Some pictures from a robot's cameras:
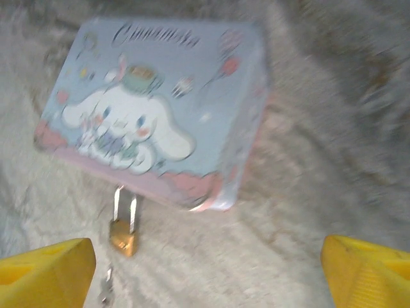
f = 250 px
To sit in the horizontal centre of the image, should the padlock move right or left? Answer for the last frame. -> Right.
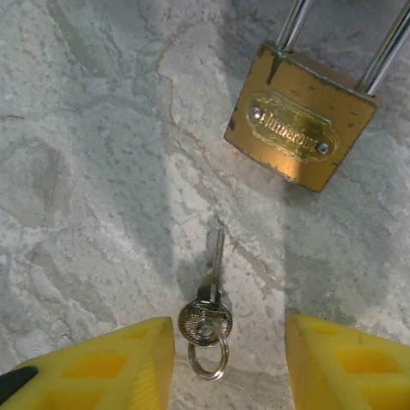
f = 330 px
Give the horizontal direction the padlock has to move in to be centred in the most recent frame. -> Left.
